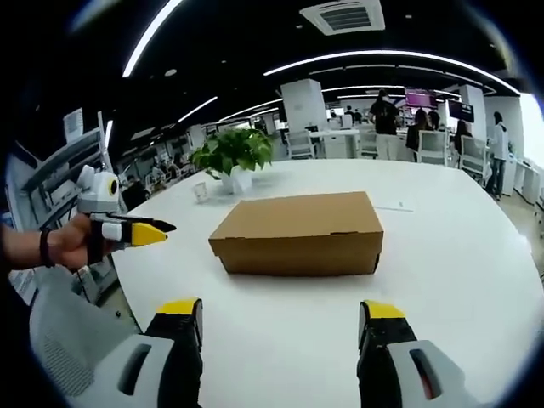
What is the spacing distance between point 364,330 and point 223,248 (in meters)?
0.286

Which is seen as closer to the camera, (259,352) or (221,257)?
(259,352)

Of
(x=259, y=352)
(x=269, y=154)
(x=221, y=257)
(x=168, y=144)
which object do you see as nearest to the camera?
(x=259, y=352)

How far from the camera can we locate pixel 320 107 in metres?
4.824

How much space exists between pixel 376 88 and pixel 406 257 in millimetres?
6798

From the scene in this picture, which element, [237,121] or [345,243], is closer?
[345,243]

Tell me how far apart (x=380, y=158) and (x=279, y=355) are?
304.9cm

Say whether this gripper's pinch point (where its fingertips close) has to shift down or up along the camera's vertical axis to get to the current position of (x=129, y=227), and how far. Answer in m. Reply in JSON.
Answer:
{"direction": "up", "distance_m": 0.044}

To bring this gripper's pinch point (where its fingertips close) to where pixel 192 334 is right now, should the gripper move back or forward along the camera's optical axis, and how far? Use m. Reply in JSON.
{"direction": "back", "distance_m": 0.061}

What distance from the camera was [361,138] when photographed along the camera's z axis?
266.1 cm

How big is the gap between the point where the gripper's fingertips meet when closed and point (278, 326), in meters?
0.142

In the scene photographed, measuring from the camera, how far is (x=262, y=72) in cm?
357.9

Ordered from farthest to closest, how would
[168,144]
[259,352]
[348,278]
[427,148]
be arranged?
[168,144], [427,148], [348,278], [259,352]

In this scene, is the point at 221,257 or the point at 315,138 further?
the point at 315,138

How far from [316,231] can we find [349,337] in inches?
6.38

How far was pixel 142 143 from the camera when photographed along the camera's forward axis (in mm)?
4241

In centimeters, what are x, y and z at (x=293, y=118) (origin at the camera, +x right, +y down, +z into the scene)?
(42.8, -317.8, 506.8)

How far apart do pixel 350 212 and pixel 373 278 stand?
12.2cm

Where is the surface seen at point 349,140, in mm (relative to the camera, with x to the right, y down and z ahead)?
(1276, -1432, 2905)

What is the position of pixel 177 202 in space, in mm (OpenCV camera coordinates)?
(-604, -94, 931)

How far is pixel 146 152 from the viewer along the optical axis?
174.54 inches

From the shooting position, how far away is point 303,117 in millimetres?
4940

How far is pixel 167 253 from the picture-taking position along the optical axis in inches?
18.06

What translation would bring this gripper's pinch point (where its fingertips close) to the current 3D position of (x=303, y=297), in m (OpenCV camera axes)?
(0.025, 0.070, 0.140)

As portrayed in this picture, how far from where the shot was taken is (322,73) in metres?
4.182

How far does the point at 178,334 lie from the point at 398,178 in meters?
0.809

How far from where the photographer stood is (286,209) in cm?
35.0
